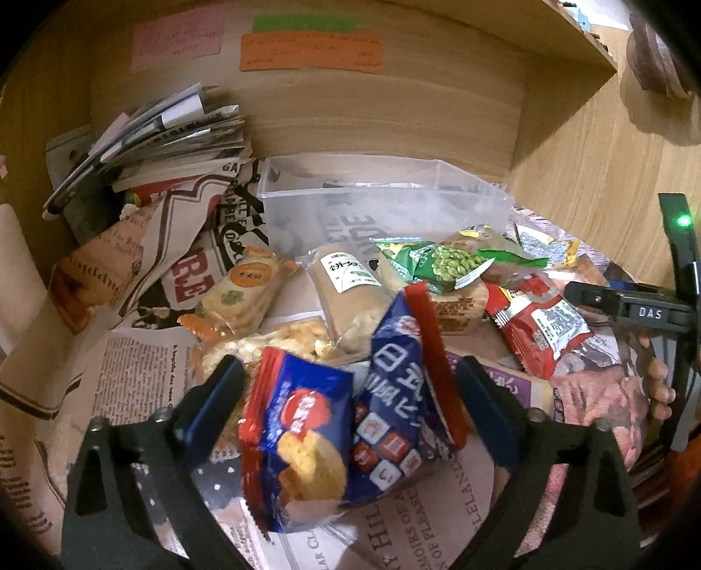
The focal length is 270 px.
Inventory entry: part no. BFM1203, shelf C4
1. Range to the green pea packet at 438,263?
14.5 centimeters
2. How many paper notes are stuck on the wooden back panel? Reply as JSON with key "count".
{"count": 3}
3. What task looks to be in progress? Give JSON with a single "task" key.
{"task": "picking up snack packaging with a gripper"}
4. Tell me the distance between the camera and the red packet at 543,325.
14.8 centimeters
5. Between the green pea packet at 438,263 and the red packet at 543,325, what's the distance?
9.2 centimeters
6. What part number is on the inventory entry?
The part number is BFM1203.
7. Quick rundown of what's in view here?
A gripper is in front of a newspaper-covered surface with assorted snack packets on it. A clear plastic bin sits behind them against a wooden back panel, with a stack of papers to the left. A hand is partly visible at the right edge, near a black device with a green light.
